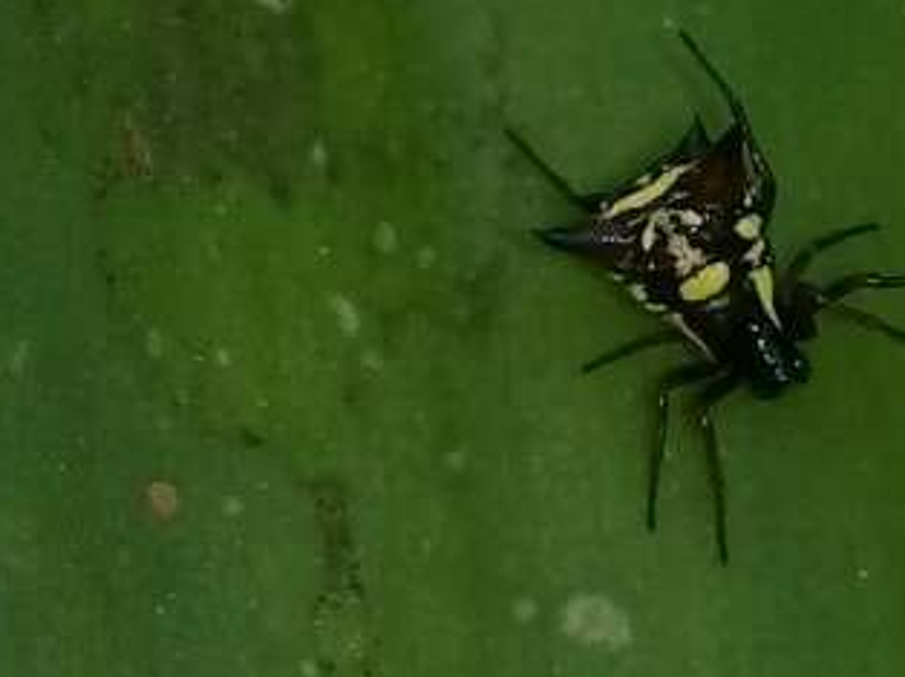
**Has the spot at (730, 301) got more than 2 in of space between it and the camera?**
yes

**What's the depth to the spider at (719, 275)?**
3.8 in

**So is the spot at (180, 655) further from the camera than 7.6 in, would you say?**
no

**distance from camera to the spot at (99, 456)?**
3.6 in

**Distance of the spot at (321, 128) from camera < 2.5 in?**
no

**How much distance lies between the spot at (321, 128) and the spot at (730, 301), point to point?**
0.5 in

